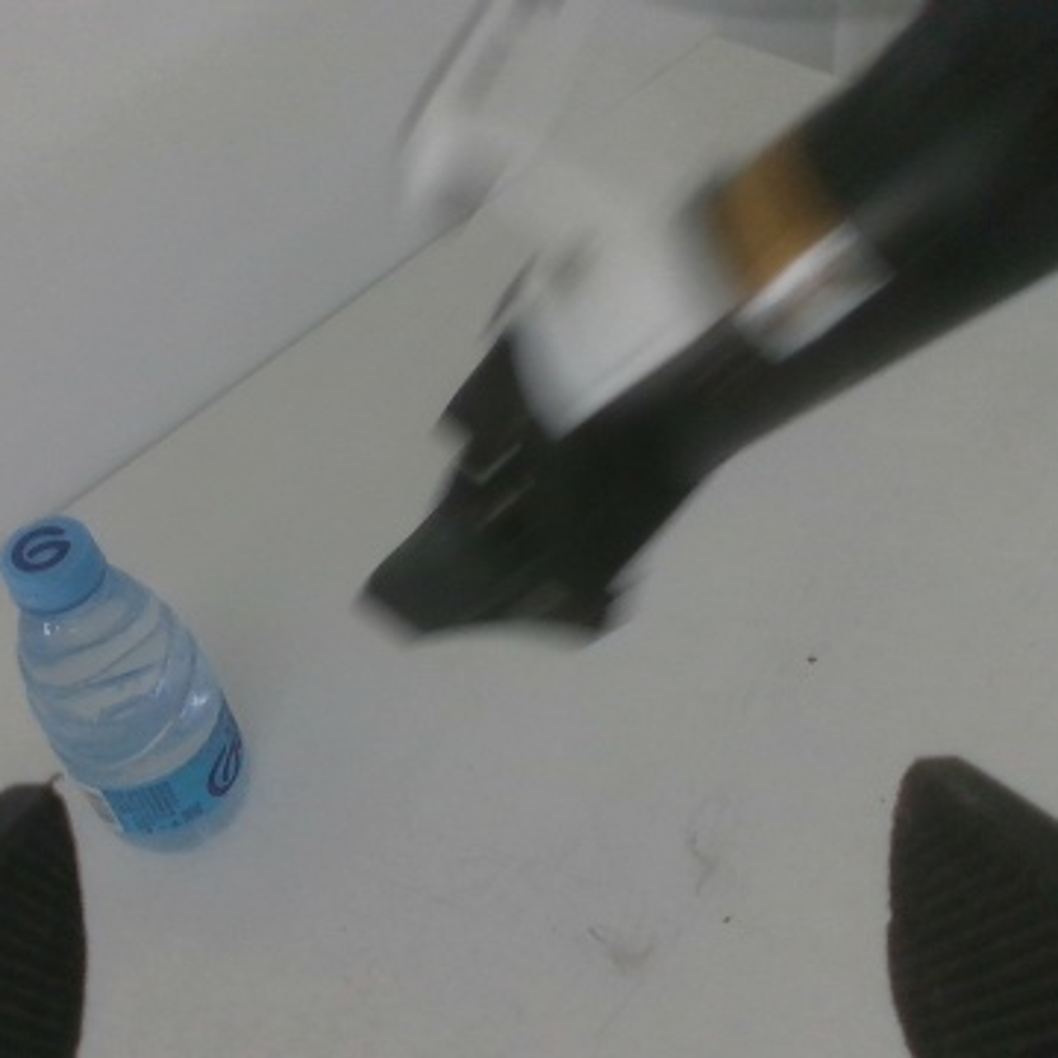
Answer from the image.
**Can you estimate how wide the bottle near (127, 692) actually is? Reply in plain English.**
The bottle near (127, 692): about 61 mm.

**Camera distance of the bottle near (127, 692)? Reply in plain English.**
Depth: 471 mm.

